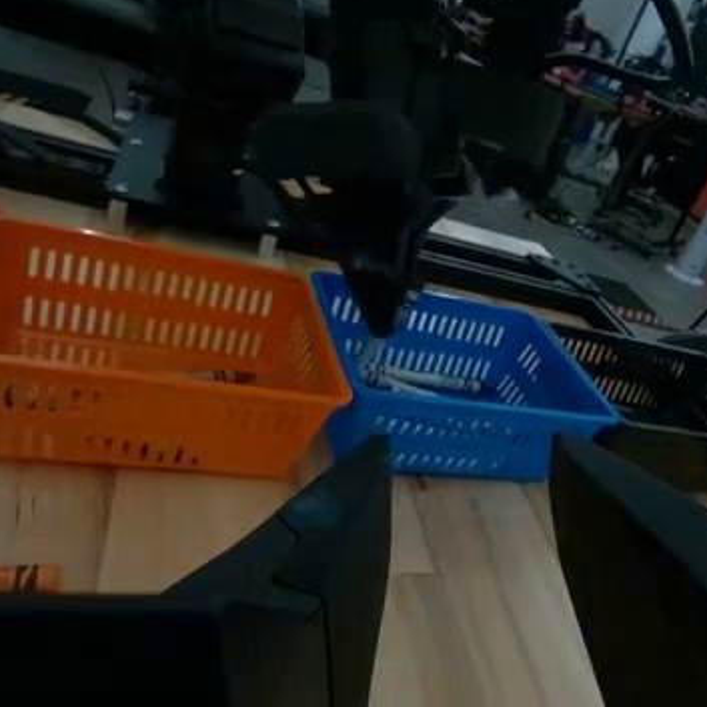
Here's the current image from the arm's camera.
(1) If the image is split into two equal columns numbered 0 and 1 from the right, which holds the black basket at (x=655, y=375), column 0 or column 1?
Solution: column 0
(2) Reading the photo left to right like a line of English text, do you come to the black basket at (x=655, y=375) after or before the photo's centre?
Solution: after
